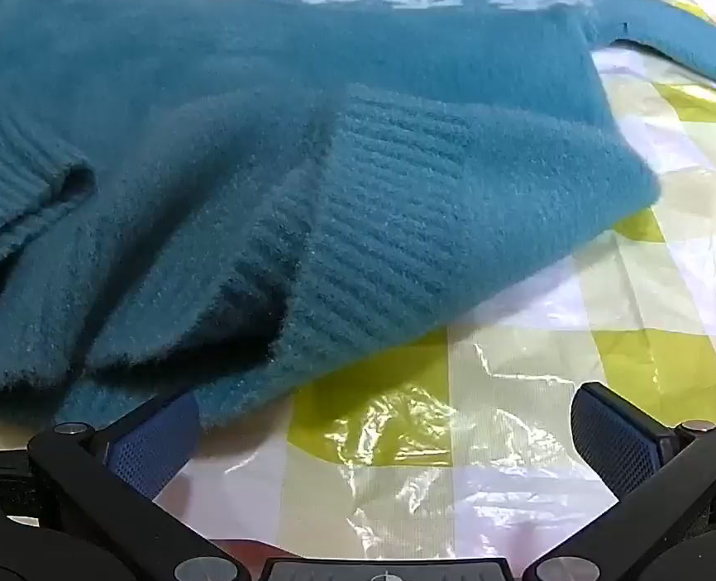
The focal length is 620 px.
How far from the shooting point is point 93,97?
11.32 inches

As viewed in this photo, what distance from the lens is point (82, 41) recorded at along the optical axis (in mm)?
334

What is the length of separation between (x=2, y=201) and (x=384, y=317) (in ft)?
0.490

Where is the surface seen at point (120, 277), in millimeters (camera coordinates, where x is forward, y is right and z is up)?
(192, -77, 3)

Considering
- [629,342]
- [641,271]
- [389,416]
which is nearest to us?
[389,416]

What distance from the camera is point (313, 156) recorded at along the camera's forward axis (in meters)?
0.216

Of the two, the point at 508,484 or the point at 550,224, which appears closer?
the point at 508,484

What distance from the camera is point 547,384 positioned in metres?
0.202

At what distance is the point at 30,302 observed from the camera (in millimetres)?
180

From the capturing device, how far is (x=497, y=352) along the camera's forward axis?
0.211 meters

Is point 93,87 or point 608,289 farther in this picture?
point 93,87

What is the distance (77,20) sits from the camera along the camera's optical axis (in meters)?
0.353

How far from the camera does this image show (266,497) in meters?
0.166

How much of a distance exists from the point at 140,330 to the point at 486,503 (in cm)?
11.6

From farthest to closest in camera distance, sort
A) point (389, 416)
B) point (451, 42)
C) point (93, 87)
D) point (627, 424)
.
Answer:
point (451, 42) > point (93, 87) > point (389, 416) > point (627, 424)

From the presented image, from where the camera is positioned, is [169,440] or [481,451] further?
[481,451]

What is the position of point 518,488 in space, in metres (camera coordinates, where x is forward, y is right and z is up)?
(0.176, 0.048, -0.060)

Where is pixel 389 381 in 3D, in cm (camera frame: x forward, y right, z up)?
(20.0, 1.0, -3.0)

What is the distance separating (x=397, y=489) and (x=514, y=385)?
0.057m

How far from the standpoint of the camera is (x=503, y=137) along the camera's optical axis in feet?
0.731

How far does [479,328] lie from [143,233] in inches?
4.78

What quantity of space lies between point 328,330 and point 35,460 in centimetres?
10.7

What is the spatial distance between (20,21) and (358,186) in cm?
31.1
